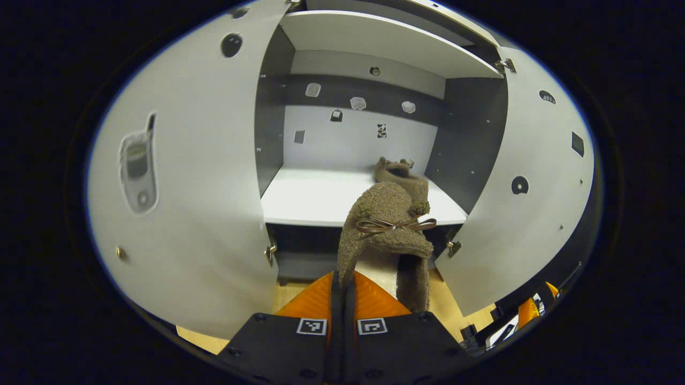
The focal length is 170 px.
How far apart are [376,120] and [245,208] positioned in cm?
46.2

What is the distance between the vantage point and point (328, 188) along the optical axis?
42.8 centimetres

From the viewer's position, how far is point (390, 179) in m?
0.371

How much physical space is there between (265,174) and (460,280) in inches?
23.52

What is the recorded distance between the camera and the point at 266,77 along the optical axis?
23.7 centimetres

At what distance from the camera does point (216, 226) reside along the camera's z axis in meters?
0.146

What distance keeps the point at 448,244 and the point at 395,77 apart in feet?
1.978

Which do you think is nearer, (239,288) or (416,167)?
(239,288)

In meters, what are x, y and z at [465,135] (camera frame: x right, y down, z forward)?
(0.369, -0.203, 0.386)

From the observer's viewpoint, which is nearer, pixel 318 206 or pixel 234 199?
pixel 234 199

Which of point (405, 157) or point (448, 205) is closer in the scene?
point (448, 205)

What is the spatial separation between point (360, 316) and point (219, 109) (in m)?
0.221

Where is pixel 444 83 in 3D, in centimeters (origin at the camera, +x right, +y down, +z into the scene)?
(37.7, -46.1, 41.1)

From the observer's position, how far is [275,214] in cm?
30.5

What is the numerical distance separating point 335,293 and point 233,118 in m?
0.217

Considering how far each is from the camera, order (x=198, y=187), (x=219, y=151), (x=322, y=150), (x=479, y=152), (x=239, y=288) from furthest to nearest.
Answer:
1. (x=322, y=150)
2. (x=479, y=152)
3. (x=239, y=288)
4. (x=219, y=151)
5. (x=198, y=187)

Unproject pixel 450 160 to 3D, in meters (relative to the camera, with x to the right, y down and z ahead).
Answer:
(0.346, -0.125, 0.459)

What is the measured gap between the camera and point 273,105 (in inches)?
13.15

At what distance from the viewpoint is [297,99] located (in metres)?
0.415

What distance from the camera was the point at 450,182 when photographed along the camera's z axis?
1.503 ft

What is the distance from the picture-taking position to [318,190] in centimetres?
41.3

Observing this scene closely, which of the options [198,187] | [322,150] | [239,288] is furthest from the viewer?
[322,150]

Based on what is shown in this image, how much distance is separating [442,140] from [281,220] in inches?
22.31
